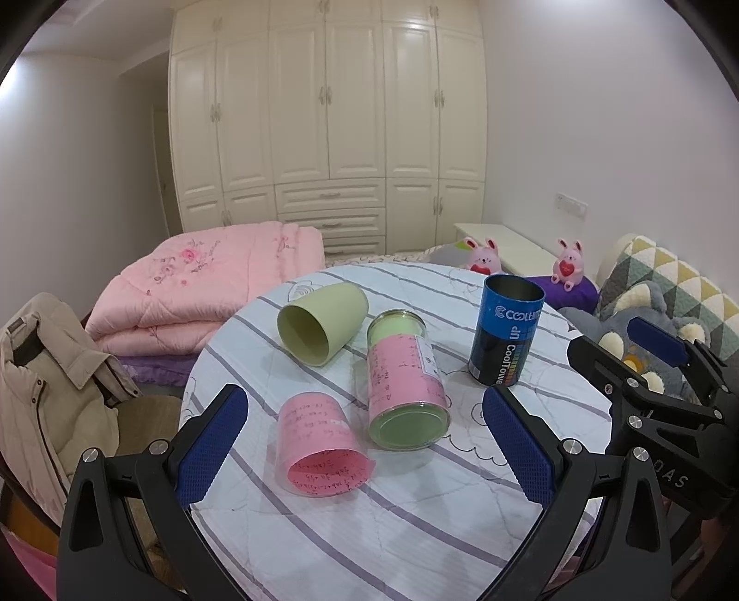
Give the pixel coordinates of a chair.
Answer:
(51,384)

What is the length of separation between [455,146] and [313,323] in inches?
78.77

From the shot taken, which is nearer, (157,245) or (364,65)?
(364,65)

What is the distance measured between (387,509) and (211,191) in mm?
2175

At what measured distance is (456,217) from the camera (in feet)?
6.782

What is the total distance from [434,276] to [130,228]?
3.172 m

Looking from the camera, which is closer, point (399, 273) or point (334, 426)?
point (334, 426)

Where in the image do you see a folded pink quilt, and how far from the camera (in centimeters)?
[203, 287], 83.1 centimeters

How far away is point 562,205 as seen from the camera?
114.9cm

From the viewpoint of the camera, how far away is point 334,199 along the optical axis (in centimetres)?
191.5

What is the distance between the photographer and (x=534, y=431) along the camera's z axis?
0.227ft

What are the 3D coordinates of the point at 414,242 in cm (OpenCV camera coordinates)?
(39.4, -48.6, 213.5)

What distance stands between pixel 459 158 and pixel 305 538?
7.342 feet

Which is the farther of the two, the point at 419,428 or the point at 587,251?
the point at 587,251

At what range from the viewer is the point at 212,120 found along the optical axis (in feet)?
4.902

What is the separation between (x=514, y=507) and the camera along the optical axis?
0.522ft

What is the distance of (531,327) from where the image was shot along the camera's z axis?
0.238m

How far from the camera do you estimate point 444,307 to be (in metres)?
0.423

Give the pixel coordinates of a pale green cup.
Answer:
[321,324]

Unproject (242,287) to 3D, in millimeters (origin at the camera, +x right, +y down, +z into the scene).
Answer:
(-396, -57, 874)
